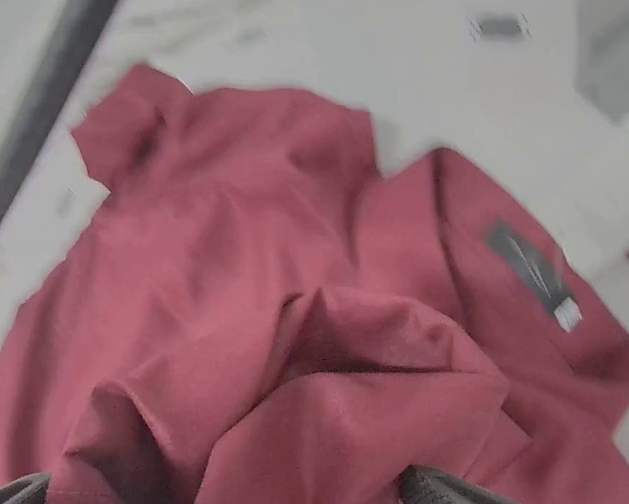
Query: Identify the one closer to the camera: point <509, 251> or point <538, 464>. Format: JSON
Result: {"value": "point <538, 464>"}
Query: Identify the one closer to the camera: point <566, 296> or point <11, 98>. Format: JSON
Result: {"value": "point <566, 296>"}
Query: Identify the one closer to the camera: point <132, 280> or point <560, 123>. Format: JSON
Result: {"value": "point <560, 123>"}
